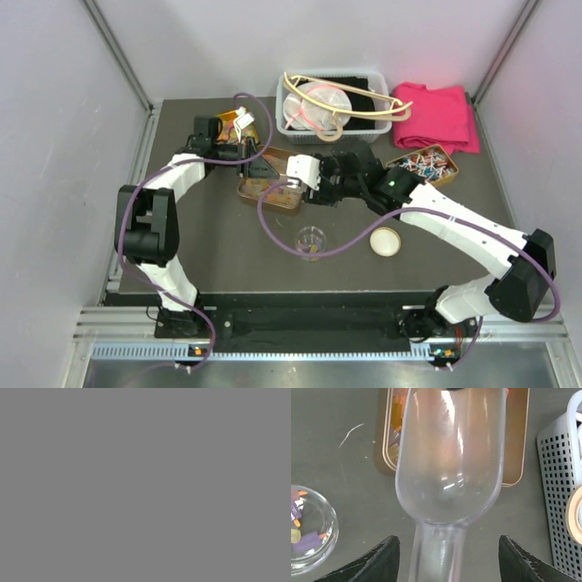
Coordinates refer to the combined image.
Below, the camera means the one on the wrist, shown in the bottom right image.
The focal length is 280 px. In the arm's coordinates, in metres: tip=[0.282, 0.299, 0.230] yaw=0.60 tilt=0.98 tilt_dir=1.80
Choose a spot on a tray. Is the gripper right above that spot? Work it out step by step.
Tray: at (517, 425)
Where the gripper would land: (449, 543)
Gap right in the image: about 0.193 m
Gap up in the image: about 0.136 m
Image right, in the arm's axes = (cos(yaw), sin(yaw)) = (cos(0.60), sin(0.60)) = (0.825, 0.565)
Image up, in the arm's axes = (-sin(yaw), cos(yaw)) = (-0.565, 0.825)
Move = gap right * image right + gap up * image up = 0.193 * (0.825, 0.565) + 0.136 * (-0.565, 0.825) = (0.082, 0.221) m
Target = tip + move = (0.282, 0.299) + (0.082, 0.221) = (0.364, 0.520) m
Distance to move = sqrt(0.082^2 + 0.221^2) = 0.236 m
Lined up (within 0.02 m)? 0.236 >= 0.02, so no
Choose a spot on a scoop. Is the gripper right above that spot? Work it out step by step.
Scoop: at (450, 453)
Where the gripper would land: (449, 543)
Gap right in the image: about 0.004 m
Gap up in the image: about 0.050 m
Image right, in the arm's axes = (cos(yaw), sin(yaw)) = (cos(0.60), sin(0.60)) = (0.825, 0.565)
Image up, in the arm's axes = (-sin(yaw), cos(yaw)) = (-0.565, 0.825)
Move = gap right * image right + gap up * image up = 0.004 * (0.825, 0.565) + 0.050 * (-0.565, 0.825) = (-0.025, 0.044) m
Target = tip + move = (0.282, 0.299) + (-0.025, 0.044) = (0.257, 0.343) m
Distance to move = sqrt((-0.025)^2 + 0.044^2) = 0.051 m
Lined up (within 0.02 m)? 0.051 >= 0.02, so no
